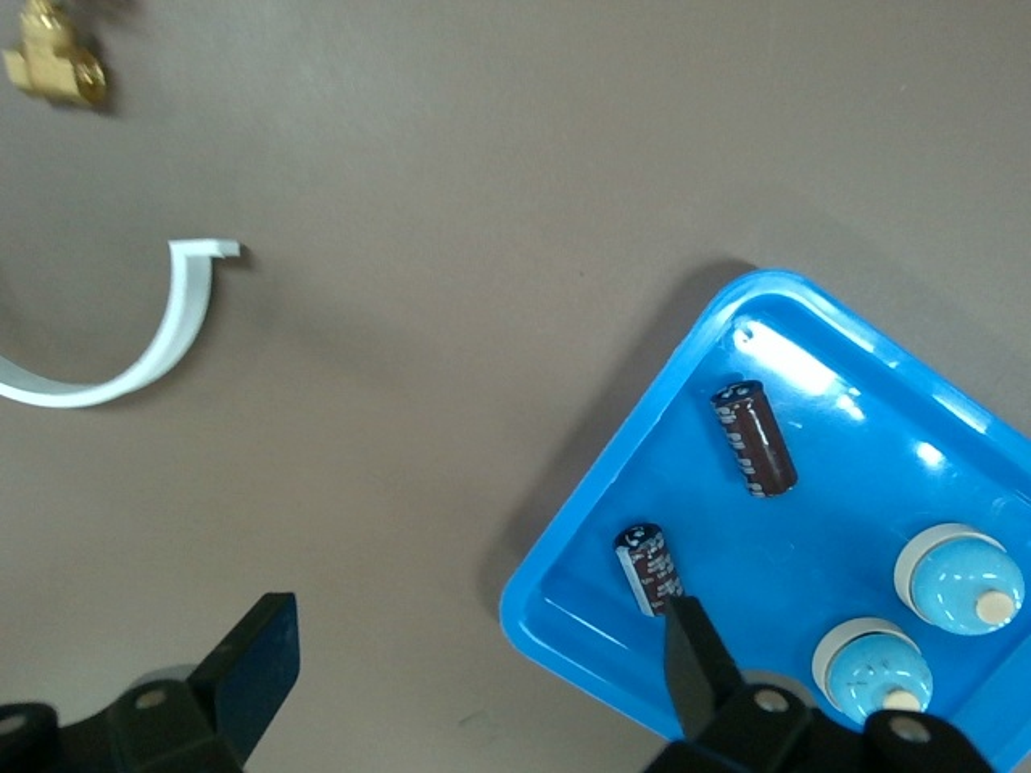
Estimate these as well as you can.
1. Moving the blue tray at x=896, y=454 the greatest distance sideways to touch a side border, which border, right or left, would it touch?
Left
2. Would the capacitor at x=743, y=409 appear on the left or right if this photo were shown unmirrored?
Right
